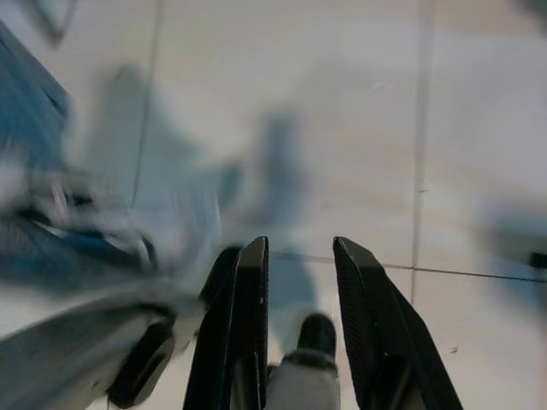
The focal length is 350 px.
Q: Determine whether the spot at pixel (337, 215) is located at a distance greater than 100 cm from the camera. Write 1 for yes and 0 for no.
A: 0
